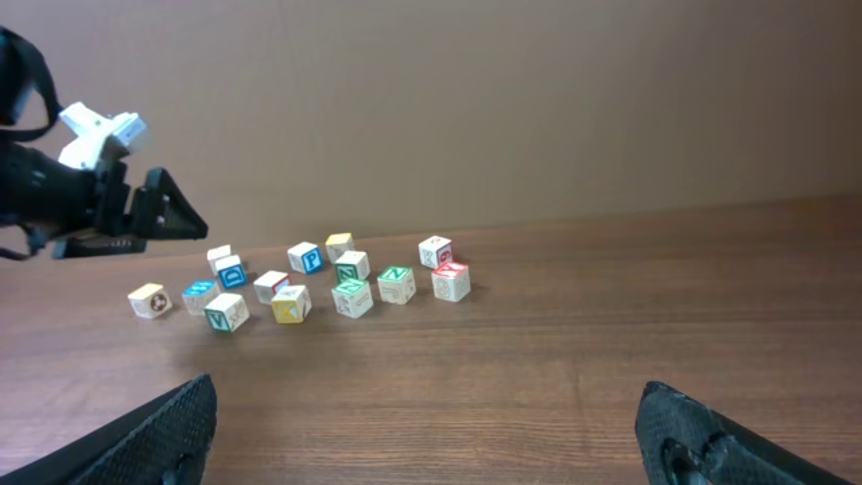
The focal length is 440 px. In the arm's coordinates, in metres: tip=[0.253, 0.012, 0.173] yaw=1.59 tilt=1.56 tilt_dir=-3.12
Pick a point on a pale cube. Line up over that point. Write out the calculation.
Pale cube: pixel (352, 294)
Going straight down, the gripper lands: below the picture
Gap right in the picture ≈ -0.102 m
Gap up in the picture ≈ 0.319 m
Picture right, in the arm's axes = (cos(yaw), sin(yaw)) = (cos(1.59), sin(1.59)) = (-0.019, 1.000)
Picture up, in the arm's axes = (-sin(yaw), cos(yaw)) = (-1.000, -0.019)
Move = gap right * picture right + gap up * picture up = -0.102 * (-0.019, 1.000) + 0.319 * (-1.000, -0.019) = (-0.317, -0.108) m
Target = tip + move = (0.253, 0.012) + (-0.317, -0.108) = (-0.064, -0.096) m
Length of the move = sqrt((-0.317)^2 + (-0.108)^2) = 0.335 m
Lined up to begin with (within 0.02 m)? 0.335 >= 0.02, so no
